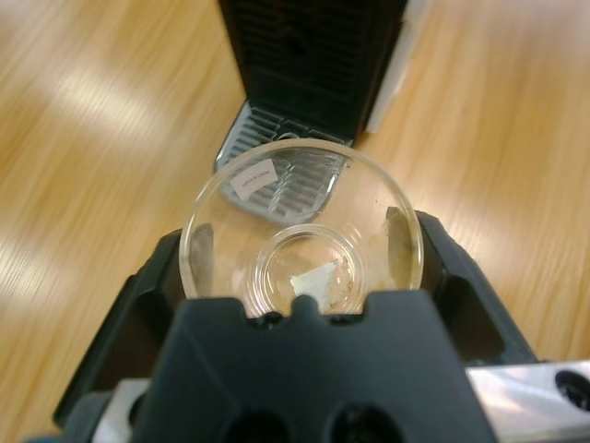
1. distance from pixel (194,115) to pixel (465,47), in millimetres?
The estimated distance from pixel (465,47) to pixel (194,115) is 235 millimetres.
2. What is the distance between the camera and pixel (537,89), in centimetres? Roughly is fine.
Measured from the camera, pixel (537,89) is 22 centimetres away.
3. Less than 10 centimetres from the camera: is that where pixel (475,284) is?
Yep
